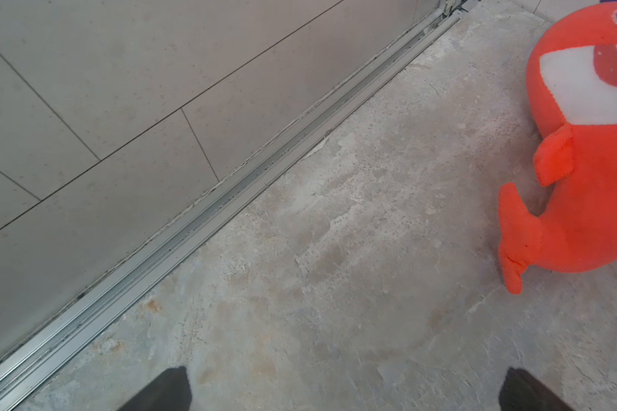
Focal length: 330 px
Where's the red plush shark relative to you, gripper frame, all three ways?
right 17.1 centimetres, up 1.8 centimetres, forward 13.3 centimetres
